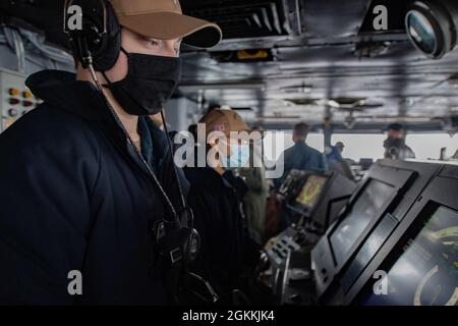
Prompt: How far are the control panel seen at (282, 248) and the dark monitor screen seen at (359, 217) from each other, in centimetres?
Response: 65.3

Prompt: Between the dark monitor screen seen at (359, 217) and the control panel seen at (282, 248), what's closest to the camera?
Response: dark monitor screen

Prompt: What's the camera depth reading for the tan baseball cap seen at (224, 121), in centimetres?
Response: 204.8

Prompt: Is distance camera to the spot at pixel (148, 213) smaller than 60 centimetres?
Response: No

Prompt: How far away does the spot at pixel (150, 240) sit from the point where this was shot, in centimetres?
Response: 117.7

Prompt: how far away is the tan baseball cap seen at (224, 121) from the spot at pixel (148, 213)
Measure in centimetres.
Response: 94.2

Prompt: How far does the camera sit from the spot at pixel (127, 24), in centimetres?
Response: 113.6

